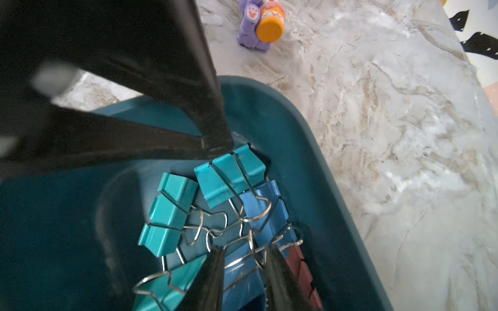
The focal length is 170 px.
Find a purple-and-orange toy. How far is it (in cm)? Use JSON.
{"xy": [258, 24], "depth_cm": 15.7}
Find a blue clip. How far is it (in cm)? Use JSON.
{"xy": [242, 282], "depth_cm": 12.6}
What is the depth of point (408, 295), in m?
0.166
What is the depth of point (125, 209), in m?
0.134
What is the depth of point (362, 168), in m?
0.184
